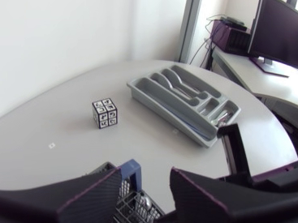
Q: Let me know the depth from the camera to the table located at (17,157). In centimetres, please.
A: 44 centimetres
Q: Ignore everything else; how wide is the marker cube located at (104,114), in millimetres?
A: 72 millimetres
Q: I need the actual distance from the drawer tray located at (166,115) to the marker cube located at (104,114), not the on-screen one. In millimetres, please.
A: 190 millimetres
